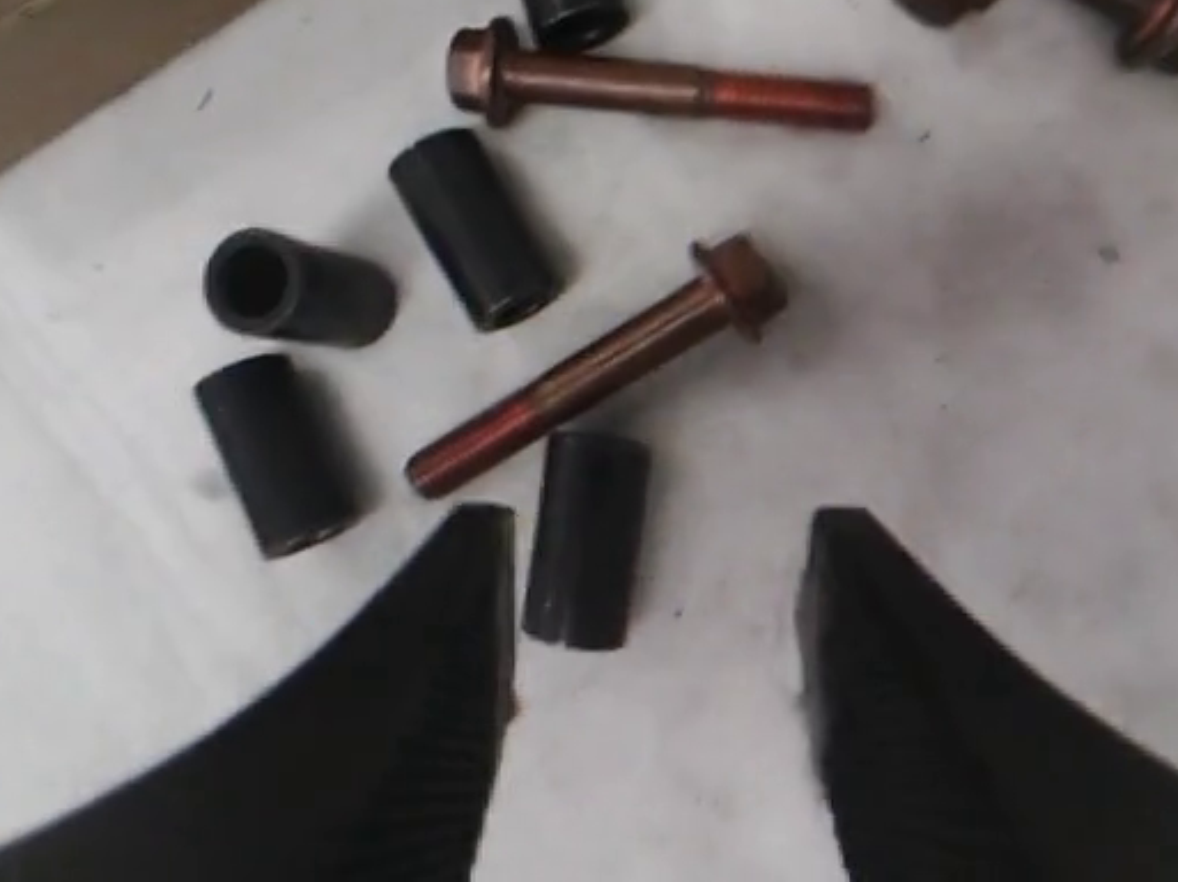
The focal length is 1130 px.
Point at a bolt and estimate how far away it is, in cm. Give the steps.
Pixel: (600, 354)
Edges: (439, 438), (770, 264)
Apparent size = √((770 − 439)² + (438 − 264)²) = 374 px
Physical size ≈ 6.6 cm
Depth = focal length × physical size ÷ apparent size = 1130 × 6.6 ÷ 374 = 19.9 cm
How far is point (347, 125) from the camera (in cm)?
21.9
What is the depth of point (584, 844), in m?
0.192
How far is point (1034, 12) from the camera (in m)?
0.207
